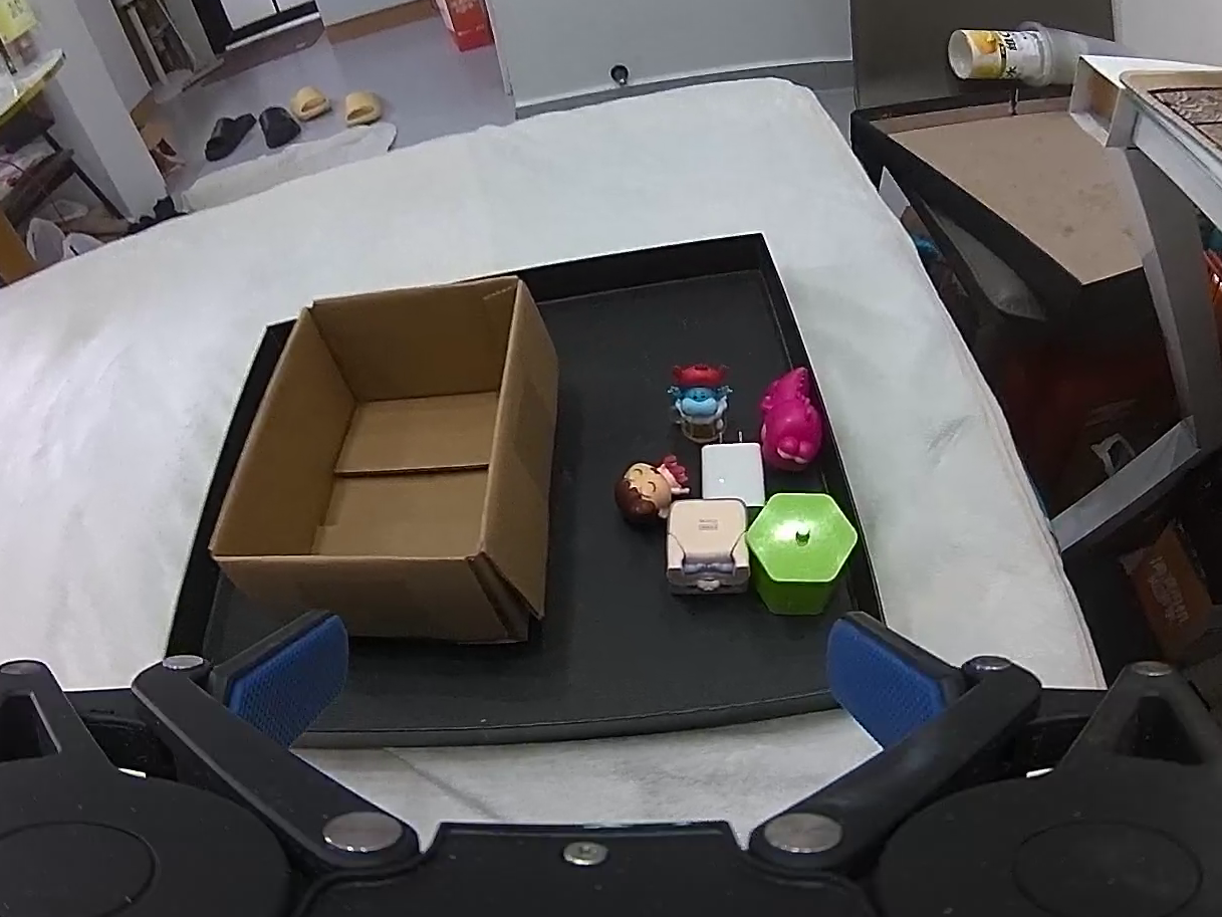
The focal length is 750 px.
Based on this photo, what's the distance between the dark side table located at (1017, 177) and the white charger located at (733, 473), in millimetres? No need to be exact.
Answer: approx 484 mm
Which is nearer to us in this shot, the tipped cup or the pink dinosaur?
Answer: The pink dinosaur is nearer.
Depth estimate for the small doll, please. Report lengths in millimetres. No need to be exact.
Answer: Maybe 413 mm.
What's the 3D distance the pink dinosaur located at (791, 418) to the tipped cup located at (1002, 53), in millimetres? No need to be exact.
Answer: approx 619 mm
I'd like to know the distance between the black tray located at (646, 649) and the pale boxy toy located at (706, 548). Report lengths in millimetres. No need to be exact.
Answer: It's about 64 mm.
Is the pink dinosaur's width under 50 mm? (Y/N)
Answer: Y
